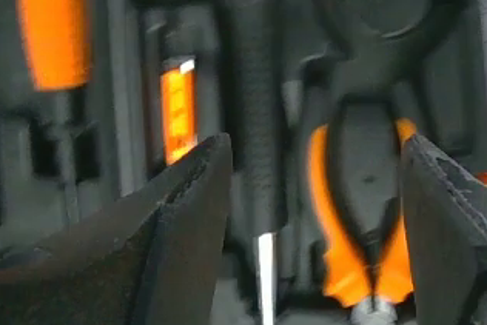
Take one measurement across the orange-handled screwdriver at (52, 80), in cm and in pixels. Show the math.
Real size ≈ 2.4 cm
Endpoints: (32, 82), (87, 77)
Size in pixels = √((87 − 32)² + (82 − 77)²) = 55 px
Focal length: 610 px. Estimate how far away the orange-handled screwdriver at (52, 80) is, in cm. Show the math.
Depth = focal length × real size / size in pixels = 610 × 2.4 / 55 = 26.6 cm
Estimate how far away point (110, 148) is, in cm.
25.5
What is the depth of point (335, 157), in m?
0.24
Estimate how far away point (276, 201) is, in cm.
25.3
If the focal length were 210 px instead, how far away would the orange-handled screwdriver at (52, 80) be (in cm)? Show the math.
Depth = focal length × real size / size in pixels = 210 × 2.4 / 55 = 9.2 cm
